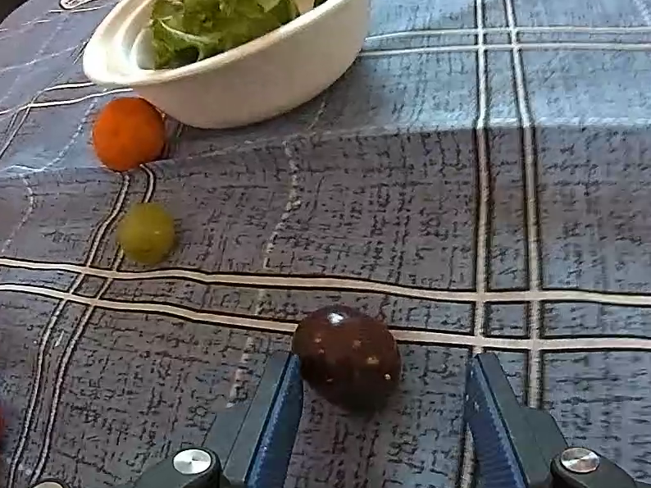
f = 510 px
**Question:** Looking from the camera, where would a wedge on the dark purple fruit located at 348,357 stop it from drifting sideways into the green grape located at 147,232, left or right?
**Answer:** Left.

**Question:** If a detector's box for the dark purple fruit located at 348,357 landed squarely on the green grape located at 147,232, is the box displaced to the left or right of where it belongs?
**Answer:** Left.

